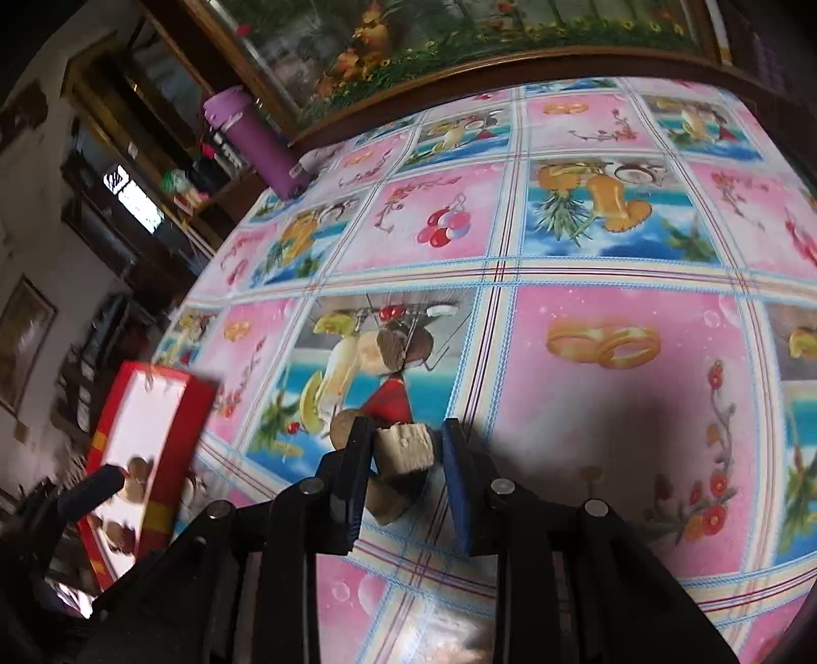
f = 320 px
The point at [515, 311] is 0.0 cm above the table.
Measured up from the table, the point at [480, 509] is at 4.1 cm.
